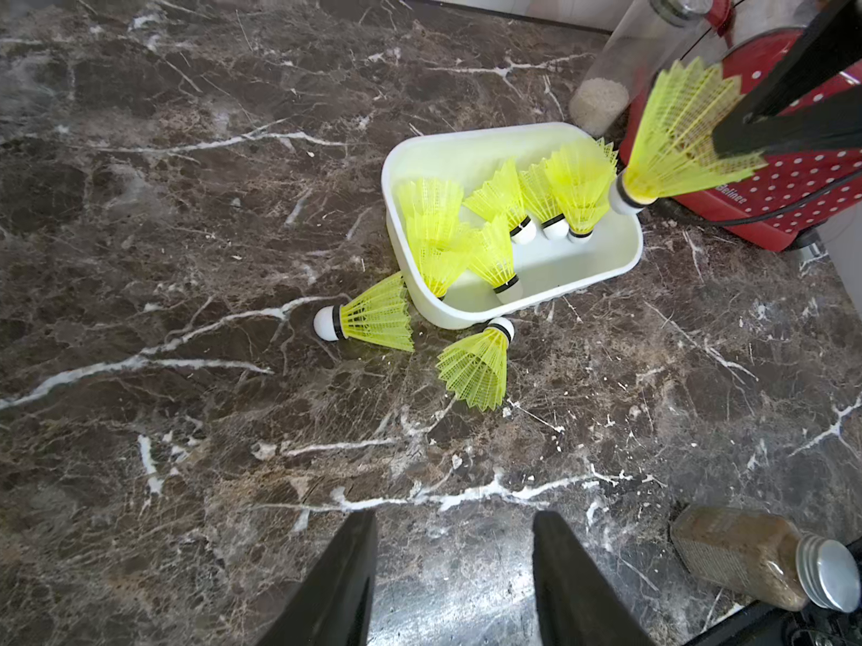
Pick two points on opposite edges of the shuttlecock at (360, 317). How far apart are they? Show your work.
True size ≈ 7.8 cm
Edge pixels: (313, 324), (407, 311)
Size in the image = √((407 − 313)² + (324 − 311)²) = 95 px
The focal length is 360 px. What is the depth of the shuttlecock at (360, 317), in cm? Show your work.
Distance from the camera = focal length × true size / size in the image = 360 × 7.8 / 95 = 29.6 cm
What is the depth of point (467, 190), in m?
0.391
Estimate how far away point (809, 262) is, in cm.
54.5
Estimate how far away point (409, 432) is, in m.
0.306
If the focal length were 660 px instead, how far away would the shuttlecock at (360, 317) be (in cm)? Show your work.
Distance from the camera = focal length × true size / size in the image = 660 × 7.8 / 95 = 54.2 cm
